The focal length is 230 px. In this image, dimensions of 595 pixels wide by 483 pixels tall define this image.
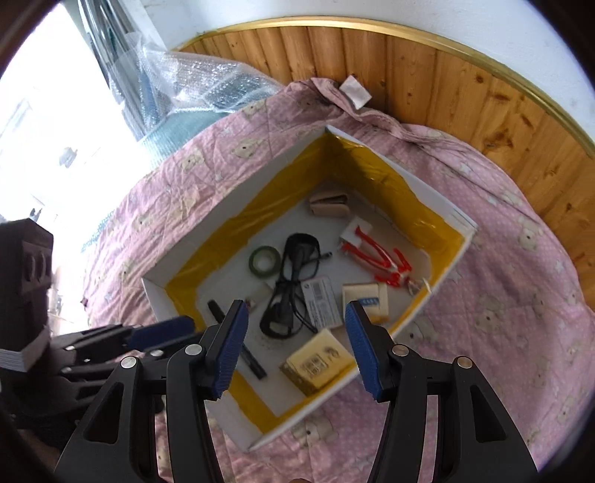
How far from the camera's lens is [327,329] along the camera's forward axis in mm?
246

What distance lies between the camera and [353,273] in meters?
0.299

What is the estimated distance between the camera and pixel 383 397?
61 millimetres

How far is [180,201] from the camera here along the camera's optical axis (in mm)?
430

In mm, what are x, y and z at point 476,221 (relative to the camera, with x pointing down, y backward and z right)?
(-40, -281, 289)

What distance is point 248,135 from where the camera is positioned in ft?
1.432

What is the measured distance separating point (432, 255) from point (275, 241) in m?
0.226

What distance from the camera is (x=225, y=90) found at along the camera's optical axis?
0.508 metres

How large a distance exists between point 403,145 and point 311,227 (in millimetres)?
230

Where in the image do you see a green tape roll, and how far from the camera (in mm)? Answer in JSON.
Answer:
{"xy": [264, 260], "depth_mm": 326}

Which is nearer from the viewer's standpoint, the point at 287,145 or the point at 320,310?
the point at 320,310

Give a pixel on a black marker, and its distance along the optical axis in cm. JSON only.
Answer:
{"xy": [253, 363], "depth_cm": 26.4}

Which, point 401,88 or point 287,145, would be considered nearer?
point 401,88

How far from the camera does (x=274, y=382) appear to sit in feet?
0.845

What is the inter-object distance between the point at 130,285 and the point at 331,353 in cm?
39.5

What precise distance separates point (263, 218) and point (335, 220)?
0.105 metres

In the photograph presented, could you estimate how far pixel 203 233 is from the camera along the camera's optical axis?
255 millimetres

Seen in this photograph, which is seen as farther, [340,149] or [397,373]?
[340,149]

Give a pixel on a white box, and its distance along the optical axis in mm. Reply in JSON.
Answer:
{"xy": [461, 226], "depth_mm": 190}

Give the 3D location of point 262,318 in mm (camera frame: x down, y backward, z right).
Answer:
(91, -273, -41)

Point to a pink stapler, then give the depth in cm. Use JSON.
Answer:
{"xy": [328, 202], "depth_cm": 33.5}

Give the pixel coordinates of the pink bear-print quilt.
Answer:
(521, 278)
